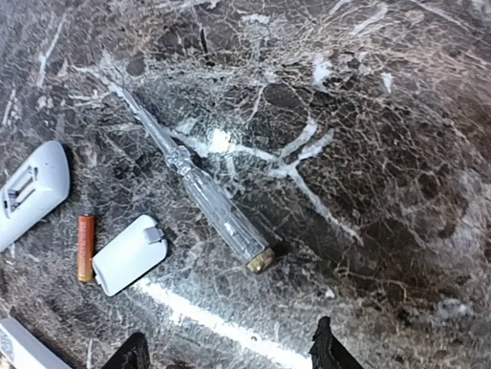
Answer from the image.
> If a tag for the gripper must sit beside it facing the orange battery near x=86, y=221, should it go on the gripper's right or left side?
left
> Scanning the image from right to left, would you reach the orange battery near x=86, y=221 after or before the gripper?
after
